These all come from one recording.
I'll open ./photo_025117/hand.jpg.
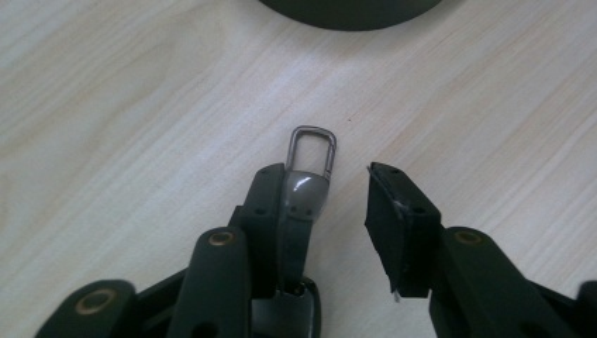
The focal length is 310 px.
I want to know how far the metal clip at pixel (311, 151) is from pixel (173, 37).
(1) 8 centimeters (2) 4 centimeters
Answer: 1
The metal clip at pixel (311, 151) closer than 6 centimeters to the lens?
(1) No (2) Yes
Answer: 1
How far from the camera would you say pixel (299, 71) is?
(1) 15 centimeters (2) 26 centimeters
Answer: 1
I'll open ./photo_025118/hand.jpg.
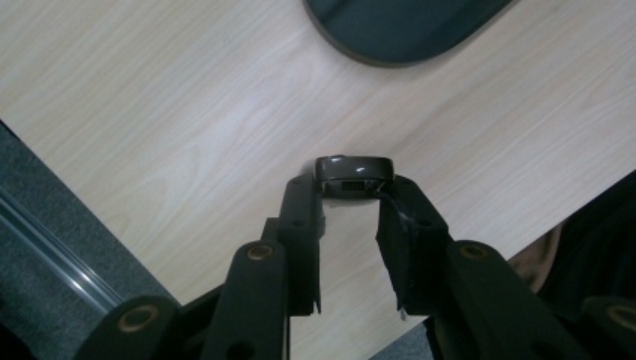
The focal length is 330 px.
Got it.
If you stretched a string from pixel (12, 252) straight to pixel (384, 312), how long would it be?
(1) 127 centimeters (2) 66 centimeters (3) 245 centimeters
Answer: 1
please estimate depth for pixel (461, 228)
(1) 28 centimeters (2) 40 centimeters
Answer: 1
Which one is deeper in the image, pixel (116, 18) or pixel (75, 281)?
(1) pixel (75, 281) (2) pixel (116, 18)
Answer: 1
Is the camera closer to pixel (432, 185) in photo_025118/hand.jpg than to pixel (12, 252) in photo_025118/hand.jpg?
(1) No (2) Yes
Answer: 2
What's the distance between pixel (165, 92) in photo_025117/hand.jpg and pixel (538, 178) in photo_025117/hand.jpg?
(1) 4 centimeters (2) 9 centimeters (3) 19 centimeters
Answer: 3
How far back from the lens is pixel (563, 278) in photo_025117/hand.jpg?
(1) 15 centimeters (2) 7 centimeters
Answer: 1
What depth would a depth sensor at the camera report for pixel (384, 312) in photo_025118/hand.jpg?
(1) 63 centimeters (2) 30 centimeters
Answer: 2
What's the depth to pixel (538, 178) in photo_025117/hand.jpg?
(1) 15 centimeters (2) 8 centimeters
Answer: 1
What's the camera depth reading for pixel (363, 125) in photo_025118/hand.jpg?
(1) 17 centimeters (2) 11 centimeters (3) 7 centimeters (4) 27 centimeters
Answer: 4
